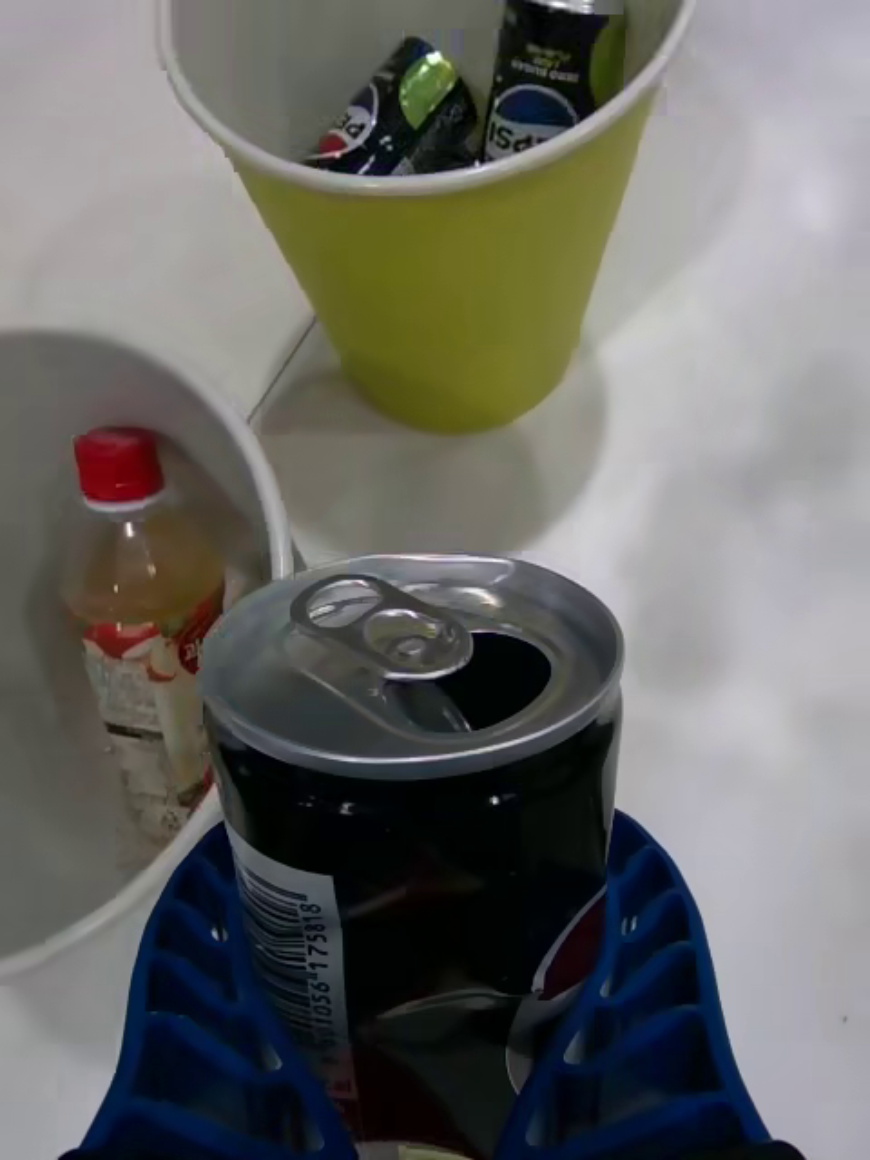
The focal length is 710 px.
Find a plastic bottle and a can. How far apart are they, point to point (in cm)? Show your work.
Plastic bottle: at (144, 589), depth ≈ 28.5 cm
Can: at (548, 69), depth ≈ 30.6 cm
Offset across the image ≈ 28.0 cm
Depth offset = 30.6 − 28.5 = 2.1 cm
Straight-line distance = √(offset across the image² + depth offset²) = √(28.0² + 2.1²) = 28.1 cm
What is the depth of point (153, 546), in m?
0.285
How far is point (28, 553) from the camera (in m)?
0.325
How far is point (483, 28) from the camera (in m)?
0.366
